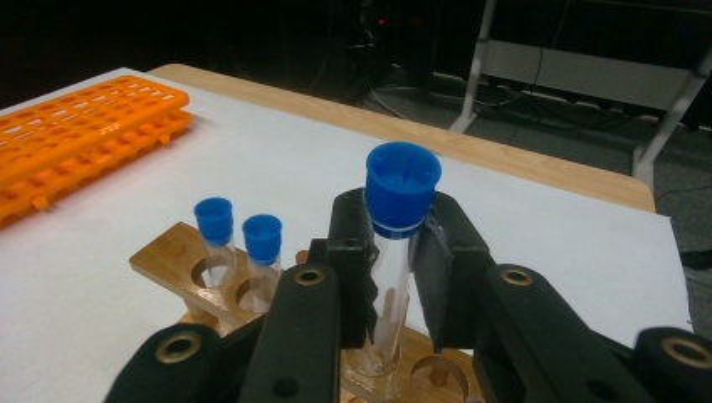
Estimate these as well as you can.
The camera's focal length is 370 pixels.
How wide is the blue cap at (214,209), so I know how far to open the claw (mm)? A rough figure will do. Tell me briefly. Approximately 14 millimetres.
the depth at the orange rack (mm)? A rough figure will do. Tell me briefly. About 362 millimetres.
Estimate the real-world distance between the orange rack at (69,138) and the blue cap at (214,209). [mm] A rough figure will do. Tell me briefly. Straight line: 305 millimetres.
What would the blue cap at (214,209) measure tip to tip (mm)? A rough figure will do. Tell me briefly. Estimated 22 millimetres.
